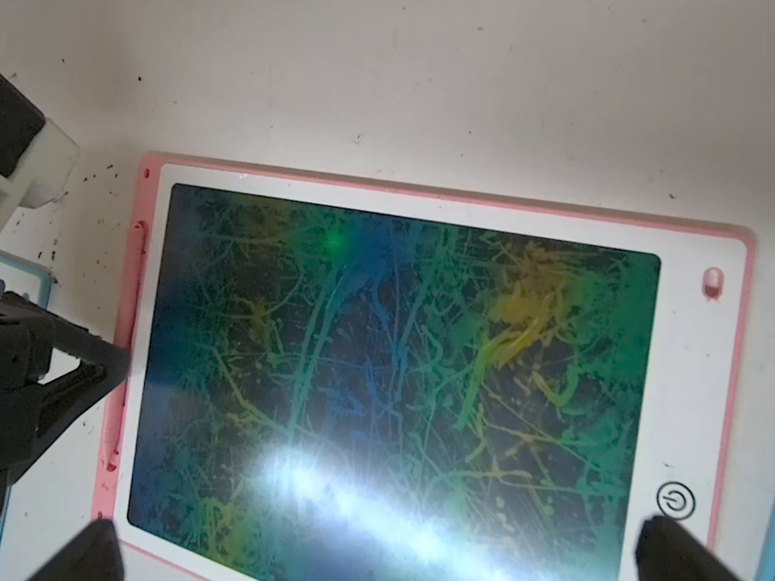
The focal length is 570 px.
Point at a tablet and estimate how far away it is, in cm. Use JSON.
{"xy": [430, 383], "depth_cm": 24.4}
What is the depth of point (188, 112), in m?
0.297
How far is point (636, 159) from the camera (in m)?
0.224
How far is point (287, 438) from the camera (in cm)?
26.4
